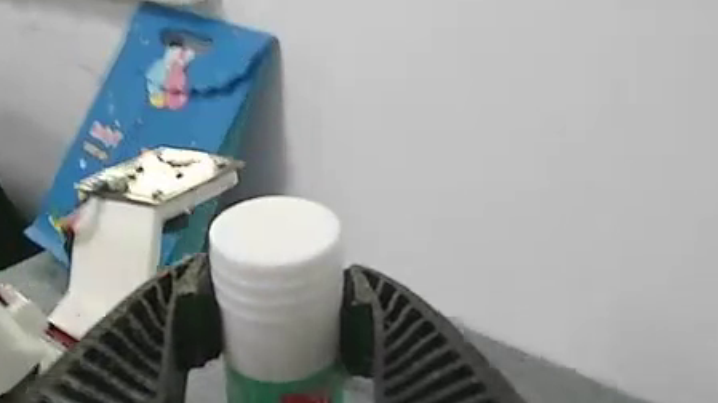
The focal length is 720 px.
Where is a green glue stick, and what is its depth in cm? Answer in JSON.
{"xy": [274, 298], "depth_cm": 11.1}
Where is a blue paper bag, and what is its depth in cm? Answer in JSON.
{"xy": [159, 114], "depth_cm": 69.7}
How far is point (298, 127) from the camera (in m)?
0.678
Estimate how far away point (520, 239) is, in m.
0.555
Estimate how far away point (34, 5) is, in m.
0.969
